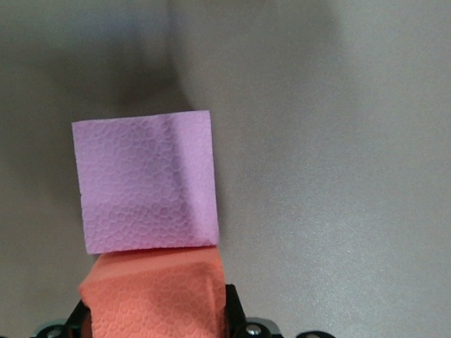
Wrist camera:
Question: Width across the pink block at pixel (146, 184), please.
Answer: Looks like 6.0 cm.

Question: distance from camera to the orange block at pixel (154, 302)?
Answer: Its depth is about 13.6 cm.

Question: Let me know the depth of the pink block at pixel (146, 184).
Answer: The depth is 14.4 cm.

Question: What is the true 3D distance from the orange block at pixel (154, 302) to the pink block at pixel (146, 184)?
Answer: The distance is about 5.0 cm.

